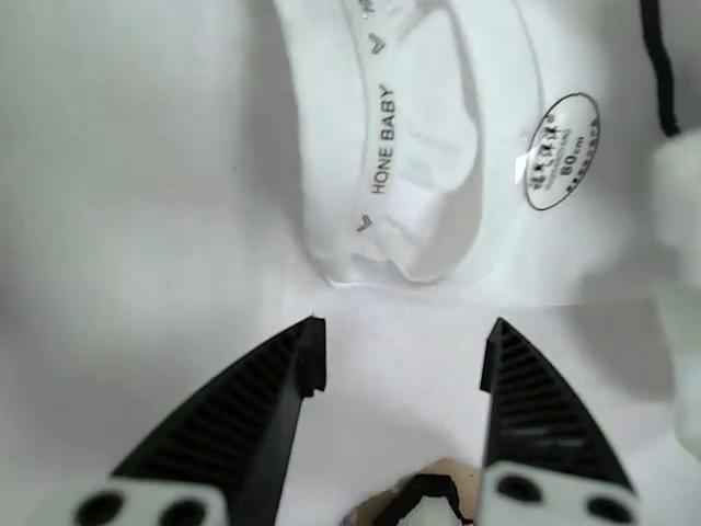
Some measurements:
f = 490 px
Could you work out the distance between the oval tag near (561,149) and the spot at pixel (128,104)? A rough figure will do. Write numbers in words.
thirteen centimetres
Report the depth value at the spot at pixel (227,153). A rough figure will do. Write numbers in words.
fifteen centimetres
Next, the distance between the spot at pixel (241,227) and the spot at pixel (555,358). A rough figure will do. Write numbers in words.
twelve centimetres
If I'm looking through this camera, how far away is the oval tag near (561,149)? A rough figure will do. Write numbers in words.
fifteen centimetres
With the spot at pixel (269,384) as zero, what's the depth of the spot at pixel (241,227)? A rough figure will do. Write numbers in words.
six centimetres
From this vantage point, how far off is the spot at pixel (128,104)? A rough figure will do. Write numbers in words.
fifteen centimetres
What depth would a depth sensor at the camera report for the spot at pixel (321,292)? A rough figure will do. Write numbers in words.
seventeen centimetres
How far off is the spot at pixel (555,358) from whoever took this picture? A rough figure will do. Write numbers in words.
eighteen centimetres
